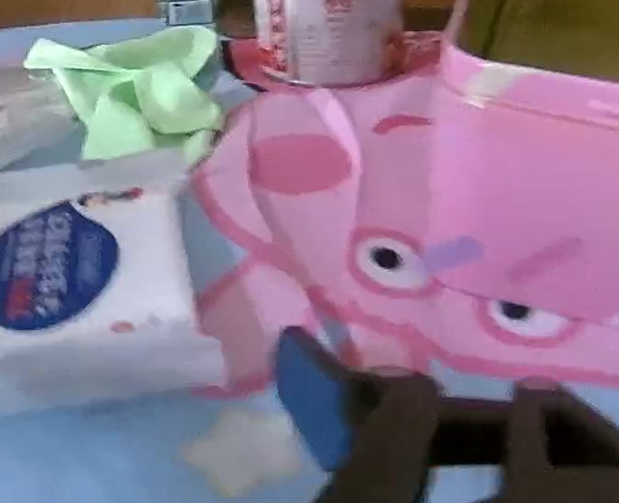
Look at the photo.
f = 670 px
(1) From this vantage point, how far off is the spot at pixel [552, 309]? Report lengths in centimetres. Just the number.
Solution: 20.2
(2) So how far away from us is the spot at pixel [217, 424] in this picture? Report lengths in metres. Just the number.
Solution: 0.171
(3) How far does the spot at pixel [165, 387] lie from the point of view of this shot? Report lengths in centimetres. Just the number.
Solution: 17.9
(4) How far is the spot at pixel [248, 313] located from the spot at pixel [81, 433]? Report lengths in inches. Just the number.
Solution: 2.4
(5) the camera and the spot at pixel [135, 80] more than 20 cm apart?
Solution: Yes.
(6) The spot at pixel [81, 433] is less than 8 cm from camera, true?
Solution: No.
